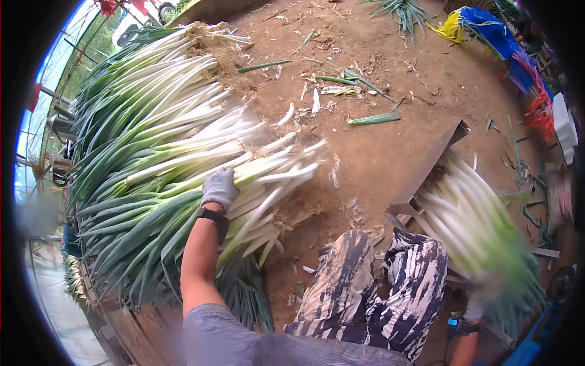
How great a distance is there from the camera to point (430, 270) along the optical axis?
0.27 meters

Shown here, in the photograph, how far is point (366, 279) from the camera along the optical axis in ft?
1.17

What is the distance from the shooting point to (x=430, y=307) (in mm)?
251

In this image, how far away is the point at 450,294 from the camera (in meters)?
0.53

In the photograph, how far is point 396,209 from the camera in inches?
18.58

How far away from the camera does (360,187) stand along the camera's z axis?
70.5cm

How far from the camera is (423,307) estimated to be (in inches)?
10.00

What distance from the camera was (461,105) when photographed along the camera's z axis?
0.62m

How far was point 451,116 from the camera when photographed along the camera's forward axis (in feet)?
2.05
